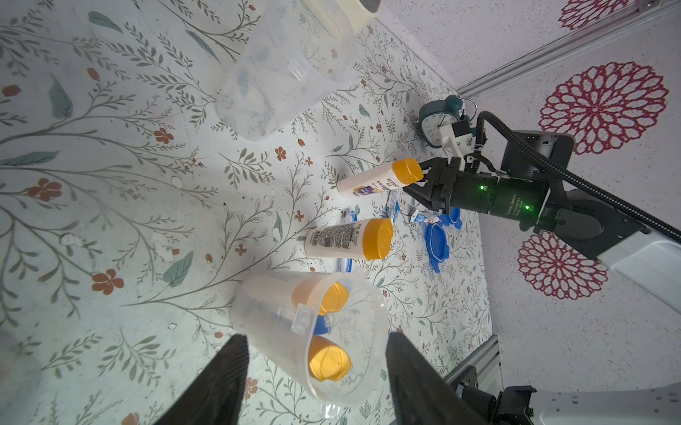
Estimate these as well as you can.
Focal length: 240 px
range the surface at <518, 391> to the surface at <445, 29>:
72.5 cm
range the surface at <158, 64> to the surface at <205, 272>:
19.0 cm
range the surface at <121, 329> to the surface at <437, 284>:
50.8 cm
